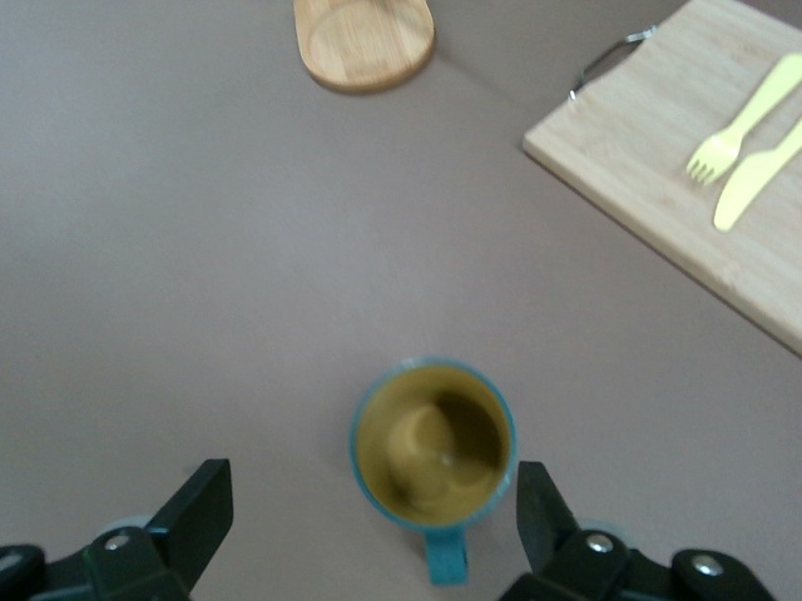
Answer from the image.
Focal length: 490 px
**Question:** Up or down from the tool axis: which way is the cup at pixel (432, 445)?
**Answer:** Down

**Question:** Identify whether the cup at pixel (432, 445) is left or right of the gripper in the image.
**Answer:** Right

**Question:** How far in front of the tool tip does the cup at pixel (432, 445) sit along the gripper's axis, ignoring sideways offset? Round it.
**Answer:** About 16 cm

